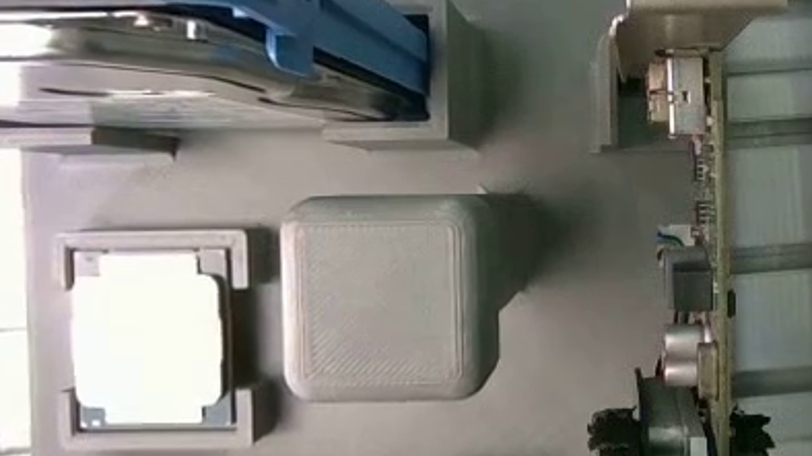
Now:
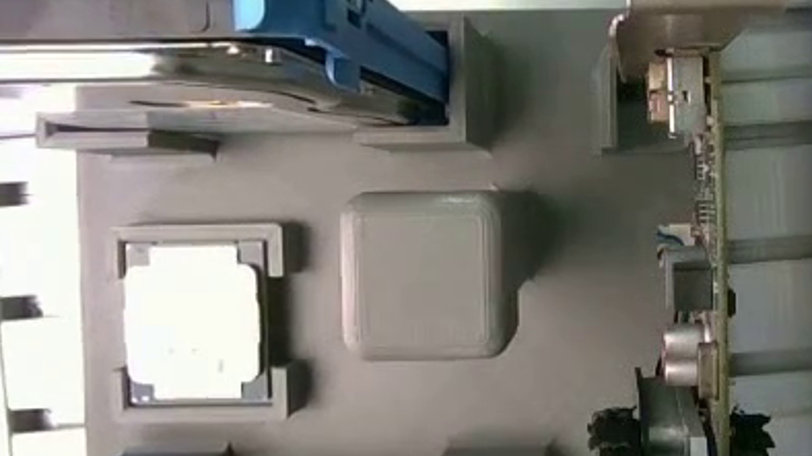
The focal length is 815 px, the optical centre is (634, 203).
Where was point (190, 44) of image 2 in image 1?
[88, 13]
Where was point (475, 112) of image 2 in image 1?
[459, 106]
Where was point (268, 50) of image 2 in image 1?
[190, 23]
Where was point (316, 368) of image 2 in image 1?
[284, 388]
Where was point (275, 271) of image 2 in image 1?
[239, 281]
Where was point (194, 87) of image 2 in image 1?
[111, 70]
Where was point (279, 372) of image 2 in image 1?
[243, 393]
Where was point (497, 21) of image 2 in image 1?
[485, 5]
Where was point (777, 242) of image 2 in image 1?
[793, 249]
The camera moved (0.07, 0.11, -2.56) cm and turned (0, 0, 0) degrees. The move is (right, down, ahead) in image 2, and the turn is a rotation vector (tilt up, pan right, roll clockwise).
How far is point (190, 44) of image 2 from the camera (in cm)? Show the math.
In image 1: (88, 13)
Lens distortion: too large to triangulate
Depth by eye ≈ 12.8 cm
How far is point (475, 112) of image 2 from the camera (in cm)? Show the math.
In image 1: (459, 106)
Lens distortion: small
Corrected for the turn = (459, 106) rotated by (0, 0, 0) degrees = (459, 106)
Parallax in x = 459 - 475 = -16 px
Pixels from centre = 459 - 634 = -175 px
Depth = (focal length * move right - pixels from centre * move ahead) / parallax = (815 * 0.07 - (-175) * (-2.56)) / (-16) = (57.05 - 448) / (-16) = -390.95 / (-16) = 24.4 cm
